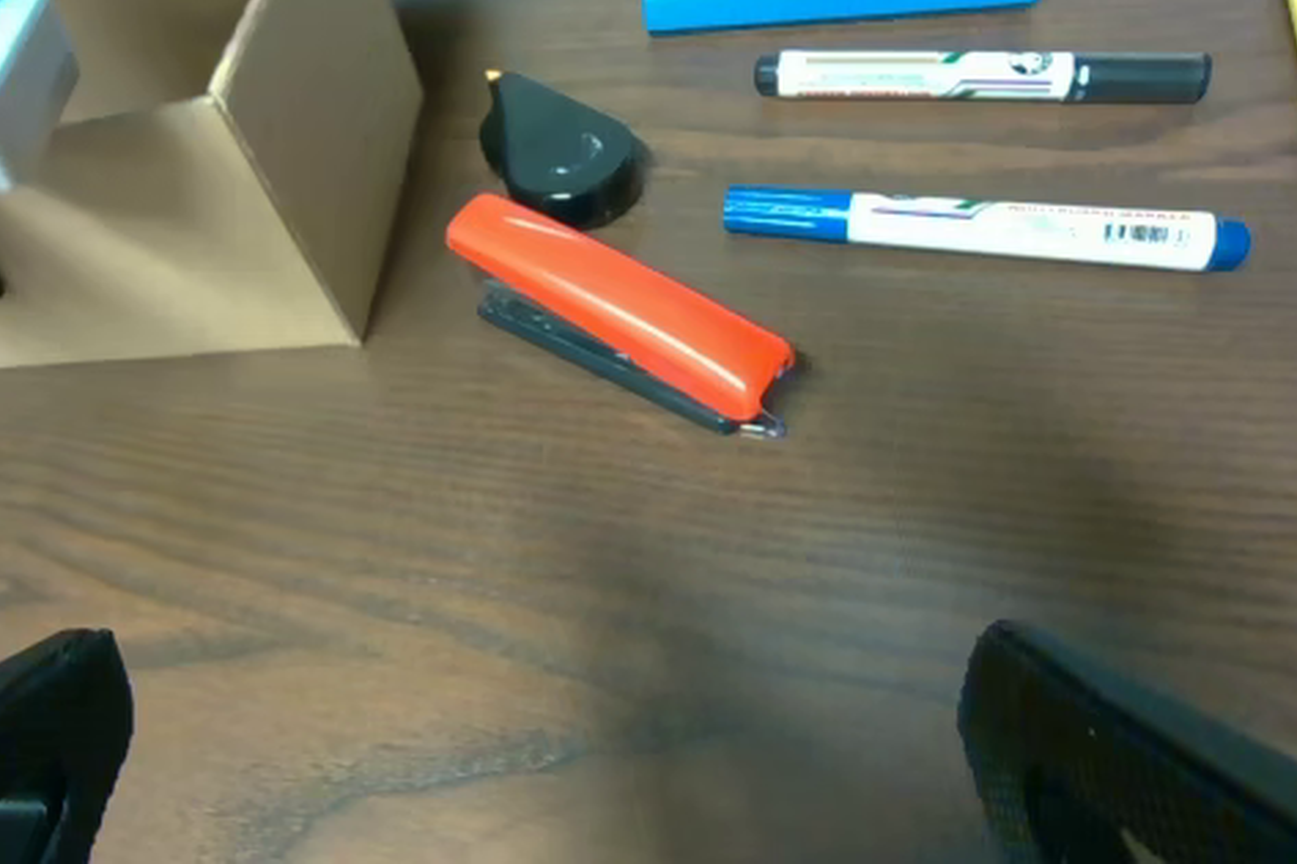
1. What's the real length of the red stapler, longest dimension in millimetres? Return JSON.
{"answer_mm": 100}
